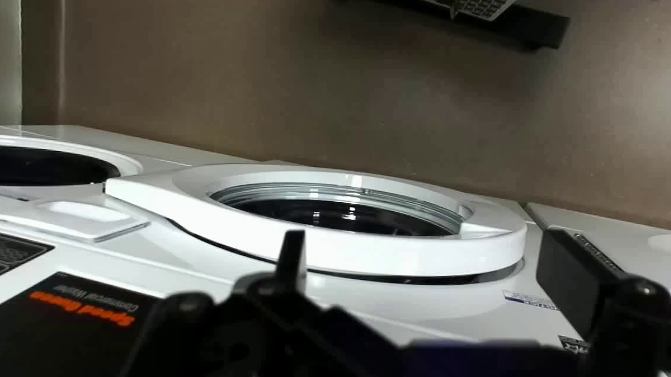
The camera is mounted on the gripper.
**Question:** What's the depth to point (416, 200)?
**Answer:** That's 28 in.

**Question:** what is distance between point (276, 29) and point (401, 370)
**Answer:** 39 in or so.

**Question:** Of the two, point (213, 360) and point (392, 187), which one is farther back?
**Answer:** Point (392, 187), I'd say.

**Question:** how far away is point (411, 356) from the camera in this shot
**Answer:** Depth: 3 in.

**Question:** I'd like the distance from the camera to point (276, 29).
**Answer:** Maybe 39 in.

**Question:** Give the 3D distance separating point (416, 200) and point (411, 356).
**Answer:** roughly 25 in

